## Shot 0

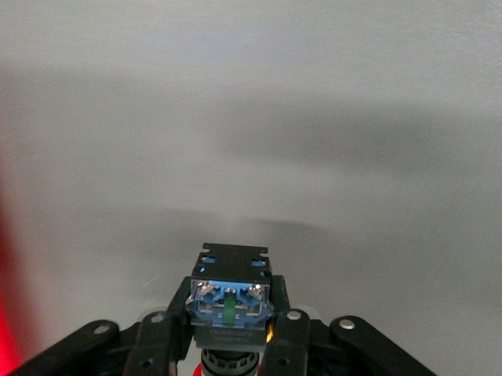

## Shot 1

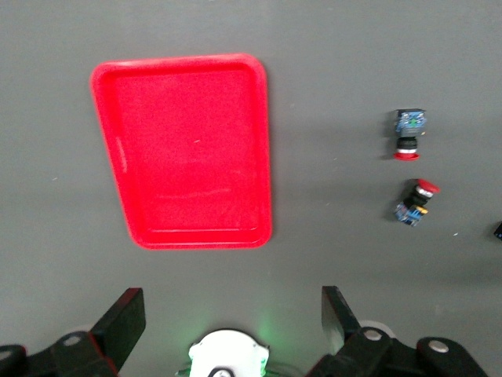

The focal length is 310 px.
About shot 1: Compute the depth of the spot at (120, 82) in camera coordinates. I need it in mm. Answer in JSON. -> {"estimate_mm": 480}
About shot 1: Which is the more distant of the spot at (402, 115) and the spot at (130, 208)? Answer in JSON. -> {"estimate": "spot at (130, 208)"}
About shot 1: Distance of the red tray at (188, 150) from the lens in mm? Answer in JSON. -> {"estimate_mm": 521}
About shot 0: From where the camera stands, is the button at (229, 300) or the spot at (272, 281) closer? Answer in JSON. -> {"estimate": "button at (229, 300)"}
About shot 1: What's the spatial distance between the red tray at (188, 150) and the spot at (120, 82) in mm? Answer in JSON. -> {"estimate_mm": 149}
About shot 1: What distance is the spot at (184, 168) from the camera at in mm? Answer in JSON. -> {"estimate_mm": 536}
